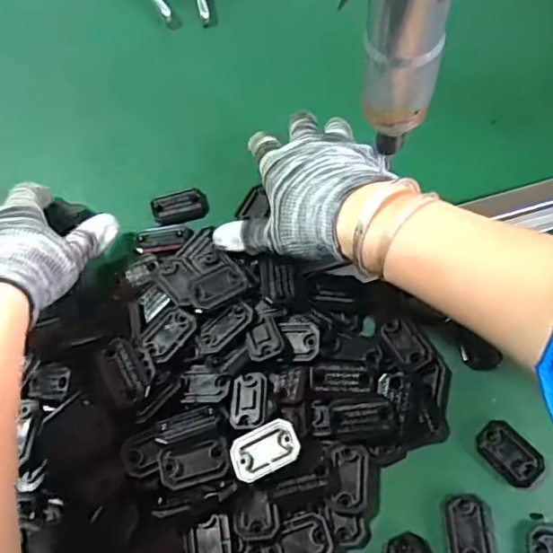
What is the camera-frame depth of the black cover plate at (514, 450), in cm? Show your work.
Edge pixels: (482, 428), (538, 479)
Actual size across the line of sight ≈ 4.9 cm
Apparent size = √((538 − 482)² + (479 − 428)²) = 76 px
Focal length ≈ 550 px
Depth = focal length × actual size ÷ apparent size = 550 × 4.9 ÷ 76 = 35.5 cm
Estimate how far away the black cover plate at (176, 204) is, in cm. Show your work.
Edge pixels: (152, 214), (208, 201)
Actual size across the line of sight ≈ 4.6 cm
Apparent size = √((208 − 152)² + (214 − 201)²) = 57 px
Depth = focal length × actual size ÷ apparent size = 550 × 4.6 ÷ 57 = 44.4 cm
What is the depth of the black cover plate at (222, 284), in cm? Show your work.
Edge pixels: (191, 302), (244, 273)
Actual size across the line of sight ≈ 4.2 cm
Apparent size = √((244 − 191)² + (302 − 273)²) = 60 px
Depth = focal length × actual size ÷ apparent size = 550 × 4.2 ÷ 60 = 38.5 cm
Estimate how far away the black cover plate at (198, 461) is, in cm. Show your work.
Edge pixels: (158, 472), (228, 457)
Actual size across the line of sight ≈ 4.3 cm
Apparent size = √((228 − 158)² + (472 − 457)²) = 72 px
Depth = focal length × actual size ÷ apparent size = 550 × 4.3 ÷ 72 = 32.8 cm
